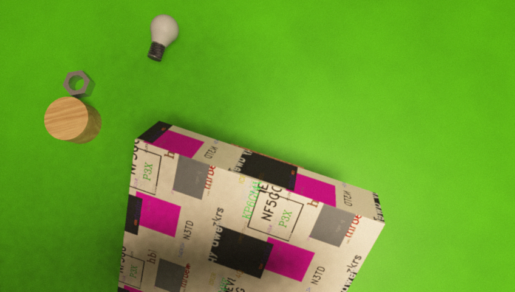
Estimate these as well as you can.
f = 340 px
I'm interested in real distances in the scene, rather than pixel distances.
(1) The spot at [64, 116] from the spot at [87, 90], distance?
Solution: 3 centimetres
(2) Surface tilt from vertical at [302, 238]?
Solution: 57°
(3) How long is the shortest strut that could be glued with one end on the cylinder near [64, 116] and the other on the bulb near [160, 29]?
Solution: 6 centimetres
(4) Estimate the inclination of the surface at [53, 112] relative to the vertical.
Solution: 90°
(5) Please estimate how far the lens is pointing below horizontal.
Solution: 83°
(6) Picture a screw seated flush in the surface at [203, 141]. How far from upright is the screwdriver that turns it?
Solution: 57°
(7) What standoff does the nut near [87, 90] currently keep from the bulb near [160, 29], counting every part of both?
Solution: 5 centimetres
